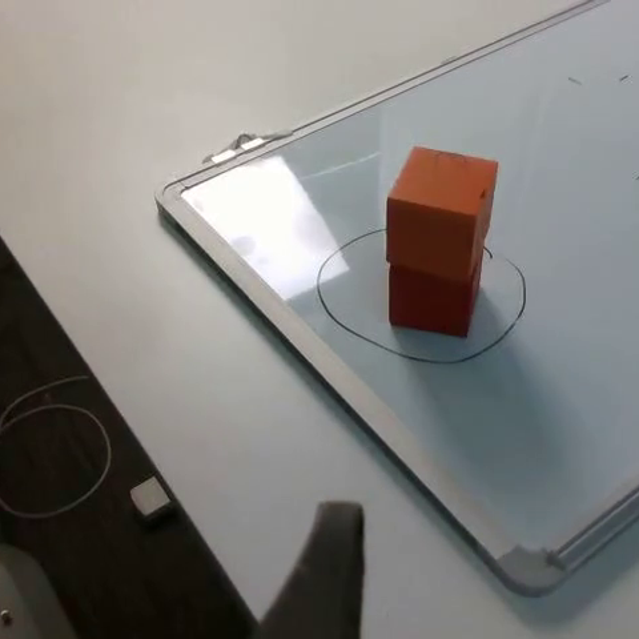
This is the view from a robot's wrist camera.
Q: Give the 3D coordinates of the drawn circle relative to the camera origin, in centimeters, with the axis convention x right, y forward, z up.
A: (1.3, 52.3, 2.9)
